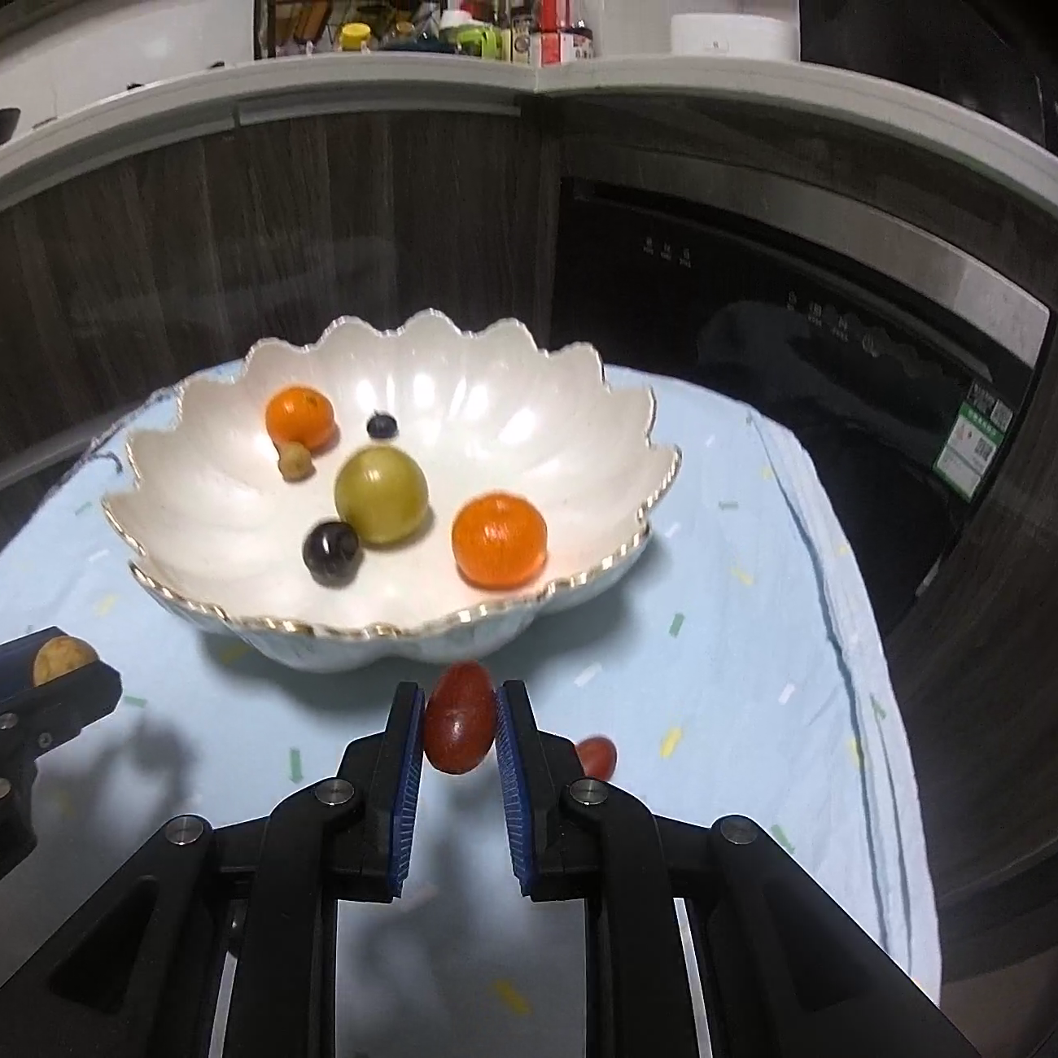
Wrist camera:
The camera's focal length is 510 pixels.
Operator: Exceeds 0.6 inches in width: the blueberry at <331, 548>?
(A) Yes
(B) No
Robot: A
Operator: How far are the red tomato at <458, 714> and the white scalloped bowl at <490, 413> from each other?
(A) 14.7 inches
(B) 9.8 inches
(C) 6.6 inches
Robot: B
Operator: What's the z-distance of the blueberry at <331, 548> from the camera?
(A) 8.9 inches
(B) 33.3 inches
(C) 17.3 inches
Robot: A
